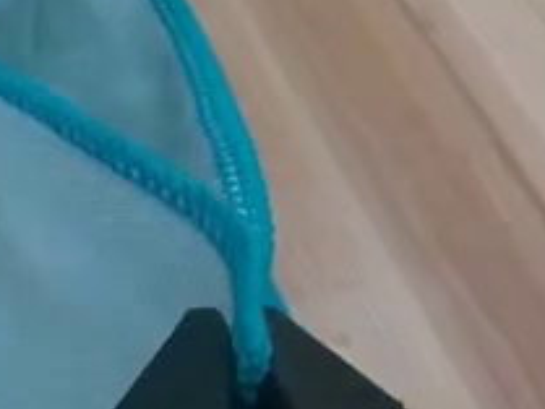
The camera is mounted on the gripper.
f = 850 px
**How long would a straight line from the spot at pixel <56, 290> to the spot at pixel <530, 225> be (inches)? Format: JSON**
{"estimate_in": 3.8}

**Does the camera see the spot at pixel <61, 405> from a shorter distance than the spot at pixel <530, 225>? Format: JSON**
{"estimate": true}

**Can you estimate how far the spot at pixel <61, 405> is from the spot at pixel <353, 399> (inches)? Format: JSON**
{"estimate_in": 3.5}

**Tell me how far into the scene the spot at pixel <530, 9> sits, measured from the camera. (Unit: inches) Format: JSON**
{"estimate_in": 8.0}

